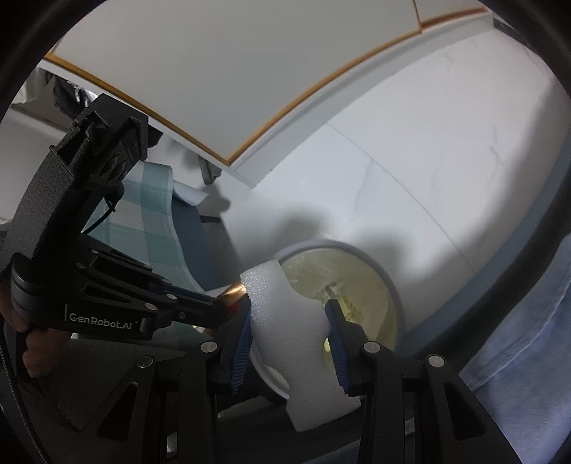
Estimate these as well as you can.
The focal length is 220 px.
Can you tell how far the spot at <233, 76> is from the camera? Measure in centimetres. Tell me briefly.
Depth: 35.3 centimetres.
How far away from the viewer does the spot at <186, 104> sit? Measure in centimetres. Tell me briefly.
Approximately 35.4 centimetres.
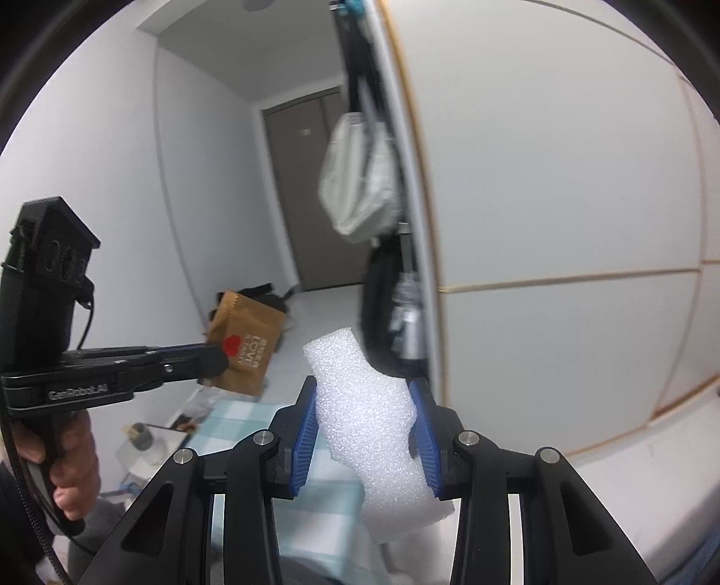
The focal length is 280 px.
Can you tell how far the spot at <262, 310> is from the camera? Measure in centimetres. Tell me briefly.
Depth: 17.3 centimetres.
How far away from the viewer does the spot at <445, 417> sit? Measure in centimetres. Tell me briefly.
Approximately 9.3 centimetres.
